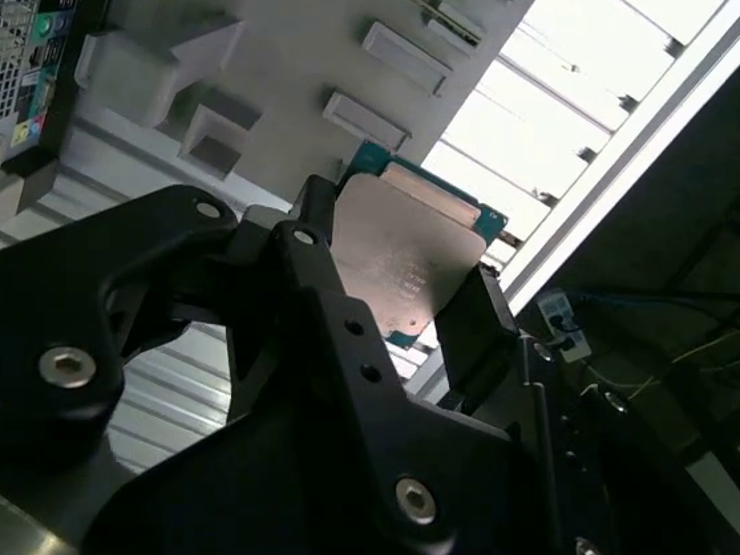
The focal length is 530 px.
<question>Which of the cpu at (x=405, y=256) and the grey fixture plate at (x=298, y=17) is at the greater distance from the camera?</question>
<answer>grey fixture plate</answer>
<question>Which of the surface at (x=497, y=20) and the surface at (x=51, y=327) is at the greater distance from the camera?</question>
<answer>surface at (x=497, y=20)</answer>
<question>Which of the surface at (x=267, y=472) and the surface at (x=594, y=17) is at the greater distance from the camera?</question>
<answer>surface at (x=594, y=17)</answer>
<question>how far away is the surface at (x=579, y=161) from the camera in this shot
(Unit: m) Just the number.</question>
<answer>0.363</answer>
<question>Measure how far the grey fixture plate at (x=298, y=17) and the cpu at (x=405, y=256) are from each other. (Unit: m) Just the number.</question>
<answer>0.232</answer>
<question>Work out how far the surface at (x=28, y=171) is from the camera's viewpoint. (Unit: m) Just the number.</question>
<answer>0.324</answer>
